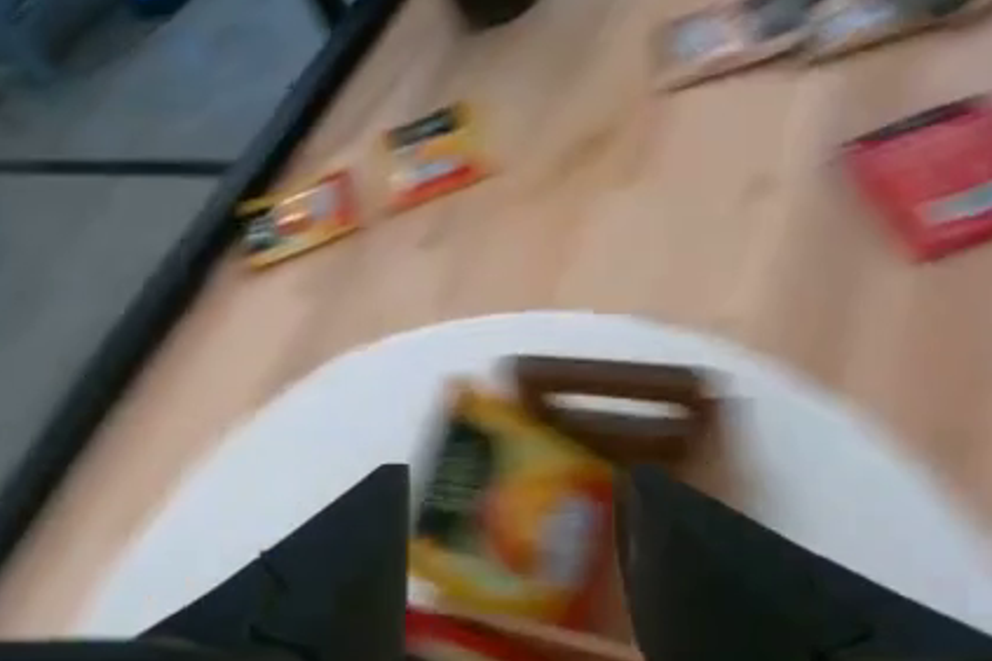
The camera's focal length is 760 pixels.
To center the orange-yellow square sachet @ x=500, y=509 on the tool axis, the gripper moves 0.6 cm to the right and 6.8 cm down.
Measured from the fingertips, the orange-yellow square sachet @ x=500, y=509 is 13.2 cm away.
